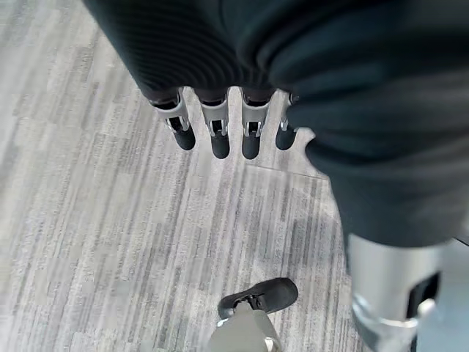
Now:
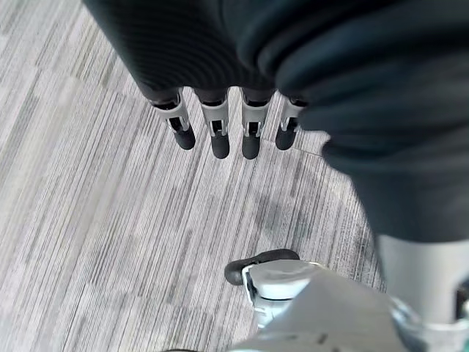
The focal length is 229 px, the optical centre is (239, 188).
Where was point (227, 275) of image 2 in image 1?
[221, 312]
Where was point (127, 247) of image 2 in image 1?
[115, 290]
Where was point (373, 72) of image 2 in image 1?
on the gripper
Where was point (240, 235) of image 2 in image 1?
[232, 266]
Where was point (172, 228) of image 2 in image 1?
[160, 266]
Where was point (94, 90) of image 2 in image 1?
[74, 132]
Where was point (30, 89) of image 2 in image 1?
[12, 137]
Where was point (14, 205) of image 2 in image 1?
[0, 255]
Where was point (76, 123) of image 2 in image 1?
[58, 166]
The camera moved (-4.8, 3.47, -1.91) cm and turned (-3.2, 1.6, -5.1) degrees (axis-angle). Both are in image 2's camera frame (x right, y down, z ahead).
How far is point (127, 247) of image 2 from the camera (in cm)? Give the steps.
In image 1: (115, 290)
Lens distortion: small
With the camera's turn undone = (115, 290) rotated by (3.2, -1.6, 5.1) degrees = (101, 265)
Parallax in x = 101 - 127 = -26 px
Pixels from centre = 101 - 239 = -138 px
Depth = (focal length · move right - pixels from centre · move ahead) / parallax = (229 · (-4.8) - (-138) · (-1.91)) / (-26) = (-1099.2 - 263.58) / (-26) = -1362.78 / (-26) = 52.4 cm
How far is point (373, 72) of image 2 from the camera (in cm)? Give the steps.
In image 1: it moves with the camera, so can't triangulate
Depth by eye ≈ 5.3 cm
